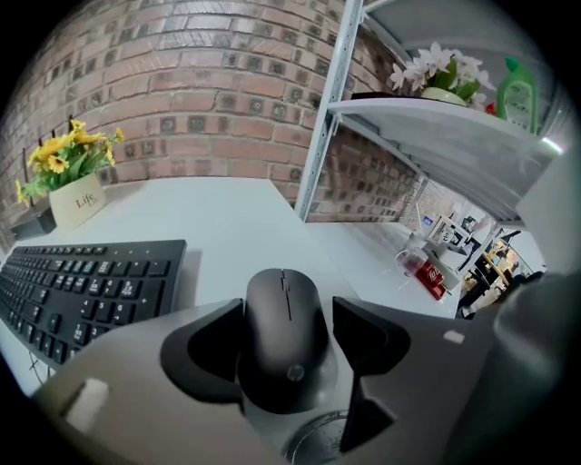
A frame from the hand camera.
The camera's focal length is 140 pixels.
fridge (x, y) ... not in view
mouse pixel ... (282, 331)
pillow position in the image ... pillow not visible
